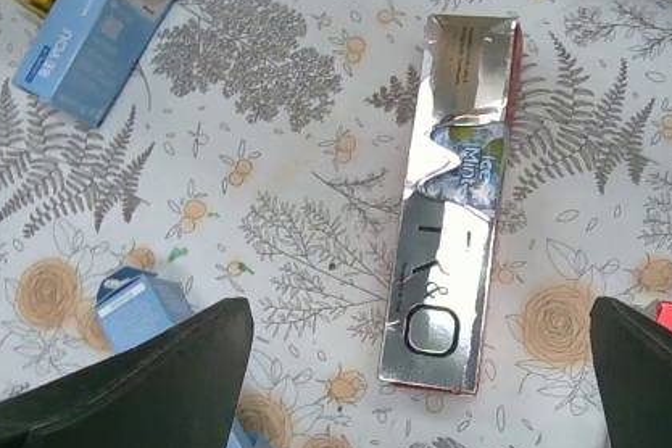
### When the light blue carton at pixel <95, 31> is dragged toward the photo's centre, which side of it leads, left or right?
Right.

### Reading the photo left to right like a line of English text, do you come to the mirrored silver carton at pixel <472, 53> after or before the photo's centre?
After.

